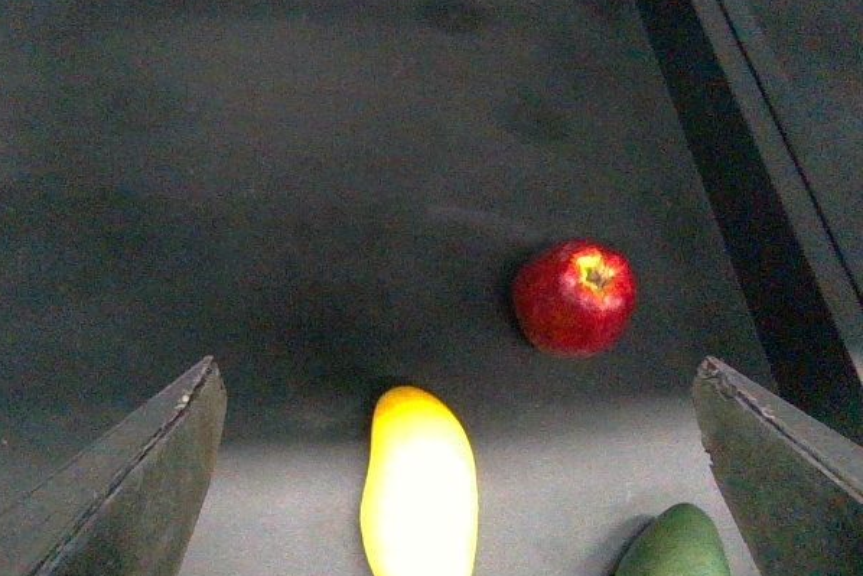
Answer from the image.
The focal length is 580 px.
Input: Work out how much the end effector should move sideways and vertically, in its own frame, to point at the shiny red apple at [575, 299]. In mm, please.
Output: Right by 91 mm / down by 124 mm.
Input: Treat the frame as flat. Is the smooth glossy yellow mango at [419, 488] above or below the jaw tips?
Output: Below.
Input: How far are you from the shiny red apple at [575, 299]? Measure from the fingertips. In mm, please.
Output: 250 mm.
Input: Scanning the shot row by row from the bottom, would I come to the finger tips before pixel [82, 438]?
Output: No.
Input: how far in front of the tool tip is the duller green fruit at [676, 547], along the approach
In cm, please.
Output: 10.6 cm.
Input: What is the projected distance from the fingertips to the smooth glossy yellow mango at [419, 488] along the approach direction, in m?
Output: 0.117 m.
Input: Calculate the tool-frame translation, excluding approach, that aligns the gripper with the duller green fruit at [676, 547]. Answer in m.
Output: Right by 0.138 m / down by 0.222 m.
